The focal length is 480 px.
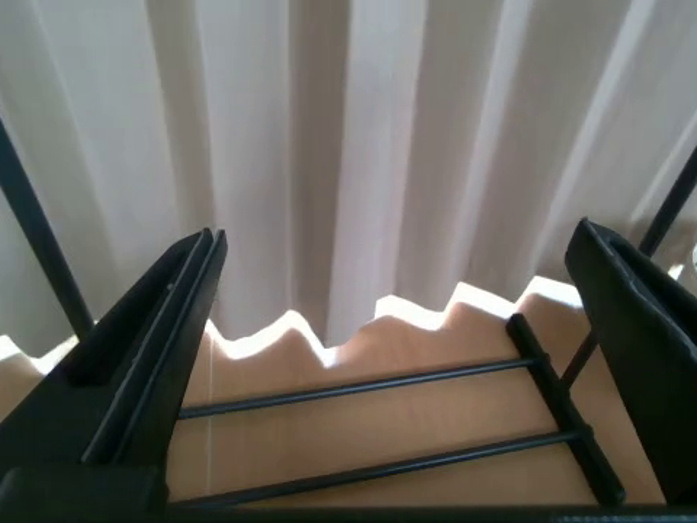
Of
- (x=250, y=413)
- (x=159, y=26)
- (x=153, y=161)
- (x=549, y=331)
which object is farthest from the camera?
(x=549, y=331)

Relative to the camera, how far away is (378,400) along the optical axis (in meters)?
0.932

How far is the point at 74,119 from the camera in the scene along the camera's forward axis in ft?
2.171

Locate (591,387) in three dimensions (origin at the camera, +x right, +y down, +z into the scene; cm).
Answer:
(50.3, 25.9, 96.6)

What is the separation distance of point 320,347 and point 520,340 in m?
0.437

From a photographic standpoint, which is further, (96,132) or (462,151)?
(462,151)

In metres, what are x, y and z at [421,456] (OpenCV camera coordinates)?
(0.133, 0.349, 0.848)

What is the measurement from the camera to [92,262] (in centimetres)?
85.3

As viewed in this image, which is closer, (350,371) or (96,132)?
(96,132)

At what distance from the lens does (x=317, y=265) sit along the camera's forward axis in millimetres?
859

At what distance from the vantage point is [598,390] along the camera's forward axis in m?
0.960

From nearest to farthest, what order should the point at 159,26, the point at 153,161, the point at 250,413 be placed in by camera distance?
the point at 159,26, the point at 153,161, the point at 250,413

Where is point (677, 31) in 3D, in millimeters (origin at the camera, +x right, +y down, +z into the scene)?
(530, -371, 747)

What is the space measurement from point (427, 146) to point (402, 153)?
0.143 ft

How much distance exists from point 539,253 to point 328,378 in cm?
51.1

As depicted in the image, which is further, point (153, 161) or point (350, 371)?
point (350, 371)

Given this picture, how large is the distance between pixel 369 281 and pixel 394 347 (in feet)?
0.617

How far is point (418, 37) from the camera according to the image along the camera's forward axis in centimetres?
69.4

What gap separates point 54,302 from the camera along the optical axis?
36.16 inches

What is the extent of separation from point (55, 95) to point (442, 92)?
0.542 meters

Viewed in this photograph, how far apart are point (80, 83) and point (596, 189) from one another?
0.929 meters

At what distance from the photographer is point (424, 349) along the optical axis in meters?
1.029

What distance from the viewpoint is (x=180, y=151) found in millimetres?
729
